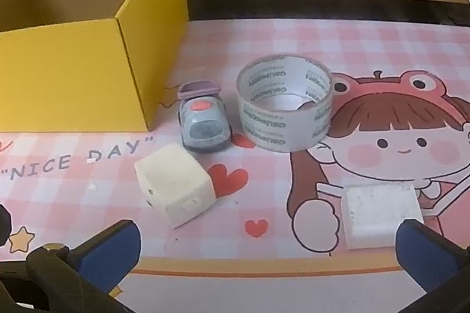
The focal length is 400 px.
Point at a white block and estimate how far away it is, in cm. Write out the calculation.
Position in the image: (381, 216)
Edges: (375, 183), (382, 247)
Span in the image = sqrt((382 - 375)^2 + (247 - 183)^2) = 64 px
Actual span: about 4.4 cm
Depth = focal length * actual span / span in the image = 400 * 4.4 / 64 = 27.5 cm
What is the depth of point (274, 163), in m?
0.327
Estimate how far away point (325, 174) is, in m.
0.316
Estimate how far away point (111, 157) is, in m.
0.334
